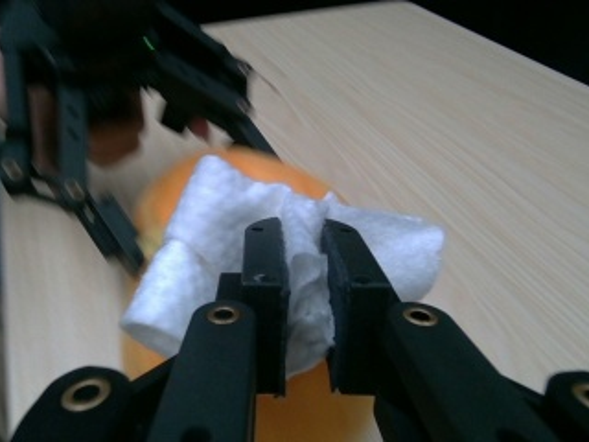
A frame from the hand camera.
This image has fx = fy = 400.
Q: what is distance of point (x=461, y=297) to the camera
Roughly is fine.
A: 0.25m.
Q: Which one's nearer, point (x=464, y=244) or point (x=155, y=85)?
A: Point (x=155, y=85).
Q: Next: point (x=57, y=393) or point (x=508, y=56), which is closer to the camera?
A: Point (x=57, y=393).
